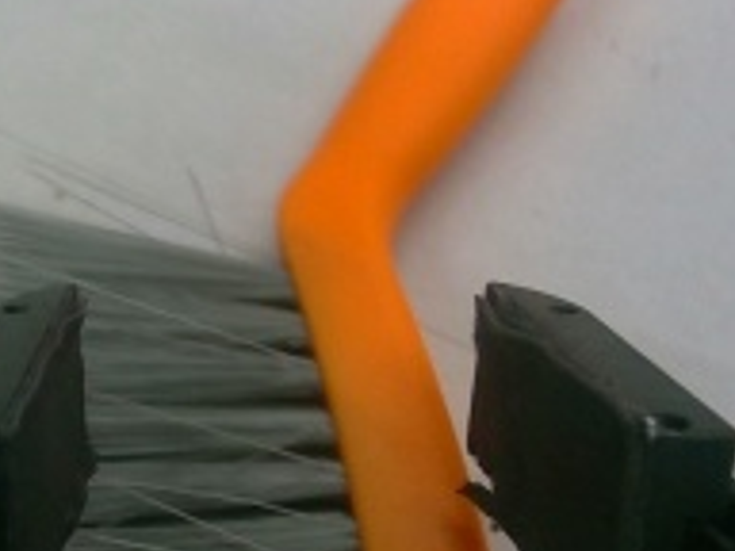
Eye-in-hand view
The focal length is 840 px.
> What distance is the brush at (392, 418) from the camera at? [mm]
About 114 mm.
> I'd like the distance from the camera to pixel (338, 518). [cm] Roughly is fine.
About 11 cm.
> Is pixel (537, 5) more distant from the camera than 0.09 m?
Yep.
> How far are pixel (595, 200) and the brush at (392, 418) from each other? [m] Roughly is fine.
About 0.07 m.
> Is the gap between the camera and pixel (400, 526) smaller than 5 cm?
Nope.
